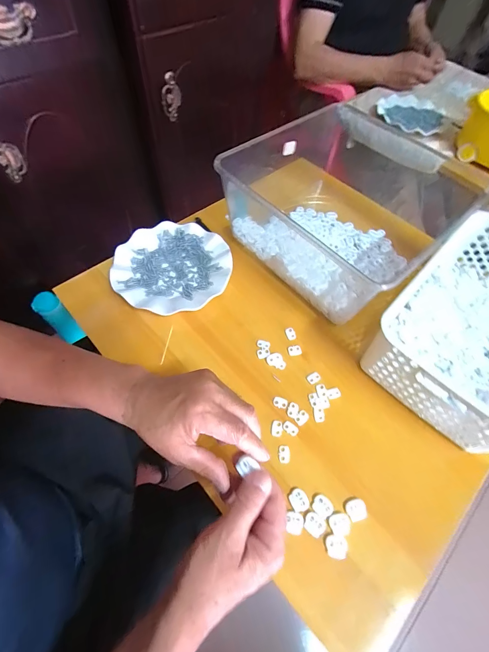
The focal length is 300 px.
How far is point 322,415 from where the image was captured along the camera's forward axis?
1.287ft

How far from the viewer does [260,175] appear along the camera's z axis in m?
0.660

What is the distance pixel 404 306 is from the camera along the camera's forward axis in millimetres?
443

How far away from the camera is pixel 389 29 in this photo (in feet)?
3.182

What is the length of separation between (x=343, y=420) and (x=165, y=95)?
29.08 inches

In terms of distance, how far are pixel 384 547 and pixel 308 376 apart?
0.665ft

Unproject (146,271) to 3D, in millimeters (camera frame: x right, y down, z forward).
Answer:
(-160, -89, 485)

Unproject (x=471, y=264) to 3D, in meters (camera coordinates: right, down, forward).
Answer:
(0.377, -0.102, 0.495)

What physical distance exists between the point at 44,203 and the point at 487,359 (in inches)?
33.76

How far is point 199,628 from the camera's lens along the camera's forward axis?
0.224 m

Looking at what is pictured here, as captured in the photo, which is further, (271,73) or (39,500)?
(271,73)

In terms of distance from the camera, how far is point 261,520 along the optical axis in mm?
263

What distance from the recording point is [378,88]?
2.921 ft

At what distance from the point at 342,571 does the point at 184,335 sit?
0.341 meters

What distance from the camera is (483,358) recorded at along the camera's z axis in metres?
0.410

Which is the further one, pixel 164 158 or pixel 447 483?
pixel 164 158

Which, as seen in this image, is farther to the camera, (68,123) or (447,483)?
(68,123)

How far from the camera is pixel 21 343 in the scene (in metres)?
0.305

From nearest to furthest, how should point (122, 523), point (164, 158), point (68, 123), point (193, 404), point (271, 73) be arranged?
1. point (193, 404)
2. point (122, 523)
3. point (68, 123)
4. point (164, 158)
5. point (271, 73)

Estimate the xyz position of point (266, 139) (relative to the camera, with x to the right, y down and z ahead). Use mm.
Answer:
(35, -297, 474)

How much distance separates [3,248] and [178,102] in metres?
0.504

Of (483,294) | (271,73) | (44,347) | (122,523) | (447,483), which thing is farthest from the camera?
(271,73)

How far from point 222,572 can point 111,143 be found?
0.786m
